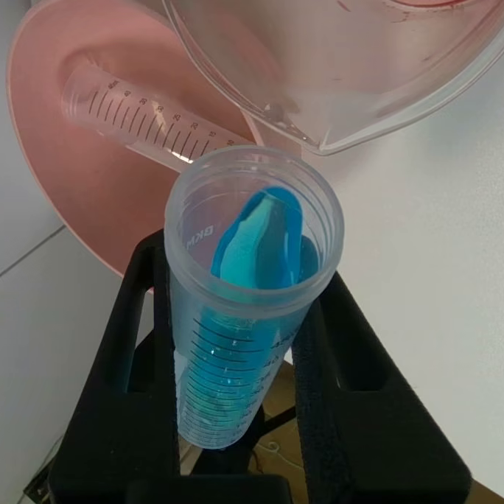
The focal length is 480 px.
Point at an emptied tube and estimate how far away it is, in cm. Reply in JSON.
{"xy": [146, 125], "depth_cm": 23.0}
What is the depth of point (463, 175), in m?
0.21
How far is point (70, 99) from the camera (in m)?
0.24
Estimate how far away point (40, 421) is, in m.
0.64
